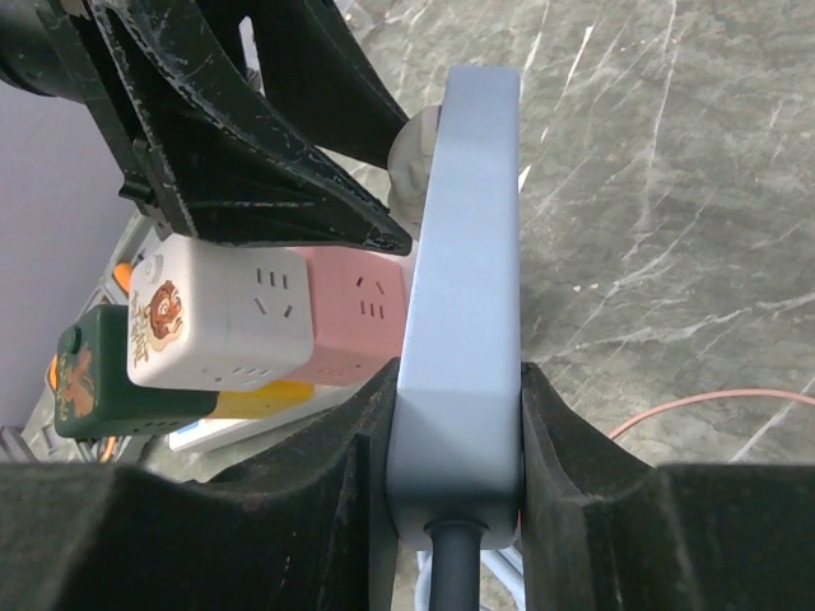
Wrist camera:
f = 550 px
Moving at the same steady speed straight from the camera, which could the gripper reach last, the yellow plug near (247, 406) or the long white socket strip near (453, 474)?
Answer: The yellow plug
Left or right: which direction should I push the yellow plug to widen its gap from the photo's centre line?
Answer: Left
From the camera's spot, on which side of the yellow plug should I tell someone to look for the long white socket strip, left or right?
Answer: Right
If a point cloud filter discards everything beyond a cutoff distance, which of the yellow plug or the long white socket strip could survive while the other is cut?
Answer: The long white socket strip
